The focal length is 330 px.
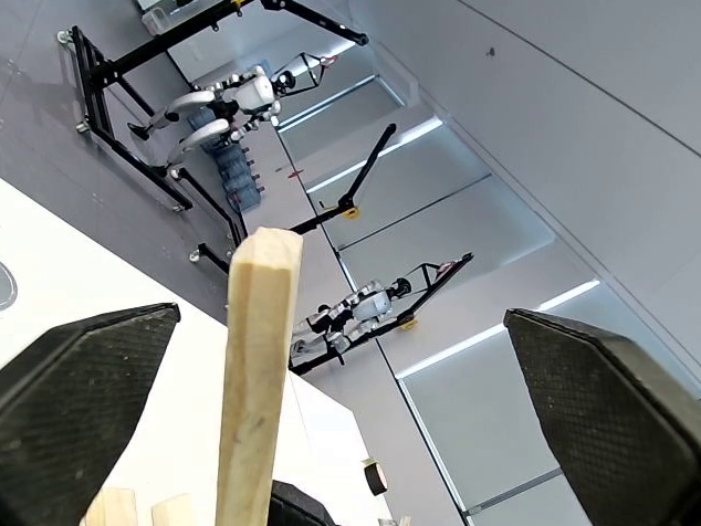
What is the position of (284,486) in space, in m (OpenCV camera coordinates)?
(-0.032, 0.110, 0.158)

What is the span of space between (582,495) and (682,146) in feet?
7.341

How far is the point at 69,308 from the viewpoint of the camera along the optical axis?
345mm

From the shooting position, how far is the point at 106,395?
0.221ft

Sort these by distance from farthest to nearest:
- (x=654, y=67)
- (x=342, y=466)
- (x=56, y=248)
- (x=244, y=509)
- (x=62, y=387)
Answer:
(x=654, y=67) → (x=342, y=466) → (x=56, y=248) → (x=244, y=509) → (x=62, y=387)

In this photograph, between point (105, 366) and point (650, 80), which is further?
point (650, 80)

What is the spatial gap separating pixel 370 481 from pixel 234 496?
46.90 inches

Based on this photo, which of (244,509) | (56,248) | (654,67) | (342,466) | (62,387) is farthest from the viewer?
(654,67)

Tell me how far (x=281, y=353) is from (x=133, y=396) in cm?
3.6

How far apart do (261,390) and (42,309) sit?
0.363m

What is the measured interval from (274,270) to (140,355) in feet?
0.131

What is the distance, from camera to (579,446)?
0.064 metres

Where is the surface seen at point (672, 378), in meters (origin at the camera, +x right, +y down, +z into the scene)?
(0.055, 0.020, 0.056)

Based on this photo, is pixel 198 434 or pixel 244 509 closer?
pixel 244 509

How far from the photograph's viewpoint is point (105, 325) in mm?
69

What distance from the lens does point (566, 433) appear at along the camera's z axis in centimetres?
6.8

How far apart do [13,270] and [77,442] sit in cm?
36.2

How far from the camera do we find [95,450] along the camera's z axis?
6.3 centimetres

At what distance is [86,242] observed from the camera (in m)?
0.420

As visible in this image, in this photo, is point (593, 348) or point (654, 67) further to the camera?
point (654, 67)

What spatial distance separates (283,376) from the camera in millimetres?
78

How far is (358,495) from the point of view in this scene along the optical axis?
91.1 cm

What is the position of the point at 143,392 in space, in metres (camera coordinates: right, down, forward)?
(-0.050, 0.031, 0.079)
